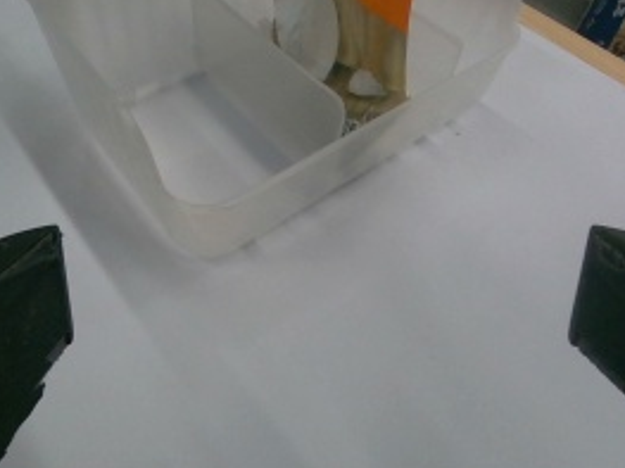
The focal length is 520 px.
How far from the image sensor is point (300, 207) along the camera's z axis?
0.26 meters

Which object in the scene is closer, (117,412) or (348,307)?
(117,412)

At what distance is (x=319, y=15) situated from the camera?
24.6 centimetres

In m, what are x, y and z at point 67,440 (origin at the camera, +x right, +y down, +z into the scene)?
(-0.094, 0.079, 0.194)

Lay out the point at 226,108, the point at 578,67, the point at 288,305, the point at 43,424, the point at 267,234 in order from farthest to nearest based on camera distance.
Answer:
the point at 578,67, the point at 226,108, the point at 267,234, the point at 288,305, the point at 43,424

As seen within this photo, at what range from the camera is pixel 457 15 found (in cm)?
31.8

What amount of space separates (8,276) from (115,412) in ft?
0.51

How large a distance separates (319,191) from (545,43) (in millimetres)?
232

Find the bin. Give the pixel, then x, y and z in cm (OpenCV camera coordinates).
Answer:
(272,96), at (-2.1, -7.2, 26.7)

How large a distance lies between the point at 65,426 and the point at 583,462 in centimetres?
20.3

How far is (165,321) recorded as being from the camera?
22.5 cm

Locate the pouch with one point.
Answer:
(360, 1)

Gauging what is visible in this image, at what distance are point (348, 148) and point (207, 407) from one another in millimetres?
127

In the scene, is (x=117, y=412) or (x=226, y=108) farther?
(x=226, y=108)

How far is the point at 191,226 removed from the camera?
0.21m

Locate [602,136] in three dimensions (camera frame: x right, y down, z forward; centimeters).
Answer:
(17.5, -5.9, 32.3)

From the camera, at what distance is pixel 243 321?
0.752ft

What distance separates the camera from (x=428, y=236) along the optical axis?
267mm

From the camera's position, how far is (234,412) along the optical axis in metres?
0.21
